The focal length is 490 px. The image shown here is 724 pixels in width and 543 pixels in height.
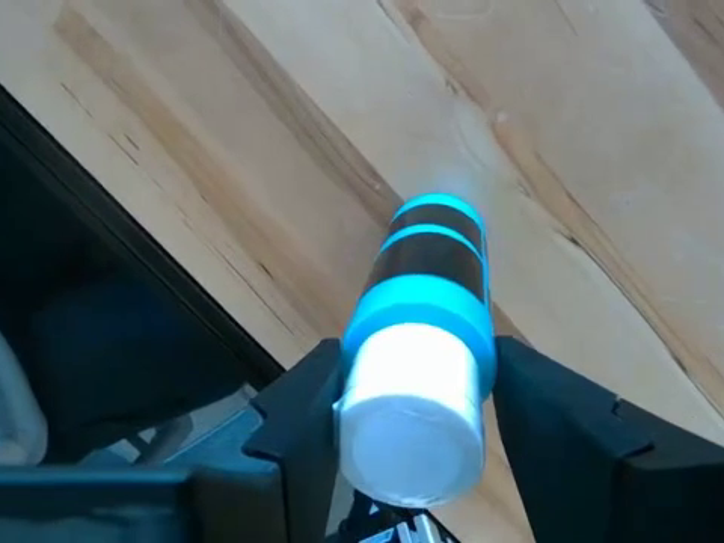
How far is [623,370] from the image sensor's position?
6.66 inches

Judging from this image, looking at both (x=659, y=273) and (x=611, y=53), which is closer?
(x=611, y=53)

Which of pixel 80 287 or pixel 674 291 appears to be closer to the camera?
pixel 674 291

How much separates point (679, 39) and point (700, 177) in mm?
39

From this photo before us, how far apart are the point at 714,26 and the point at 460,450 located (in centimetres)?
12.6

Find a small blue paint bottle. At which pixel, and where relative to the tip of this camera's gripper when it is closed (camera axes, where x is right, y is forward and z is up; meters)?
(417, 355), offset (-0.004, -0.021, 0.004)

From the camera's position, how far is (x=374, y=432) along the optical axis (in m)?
0.083

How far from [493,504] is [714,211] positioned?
15.1cm

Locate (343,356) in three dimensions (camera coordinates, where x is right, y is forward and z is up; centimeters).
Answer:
(-0.4, 9.7, -1.7)

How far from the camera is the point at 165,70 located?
0.175 metres

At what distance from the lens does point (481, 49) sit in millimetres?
141

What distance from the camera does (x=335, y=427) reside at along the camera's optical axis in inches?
3.35

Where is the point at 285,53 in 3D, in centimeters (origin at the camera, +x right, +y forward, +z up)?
(-2.5, 15.9, 7.1)

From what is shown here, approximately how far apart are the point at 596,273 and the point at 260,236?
0.403 feet

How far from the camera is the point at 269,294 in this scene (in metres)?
0.203

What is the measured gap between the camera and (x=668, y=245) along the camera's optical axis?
5.80 inches

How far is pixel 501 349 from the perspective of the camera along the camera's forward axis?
0.319ft

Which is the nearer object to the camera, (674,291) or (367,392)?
(367,392)
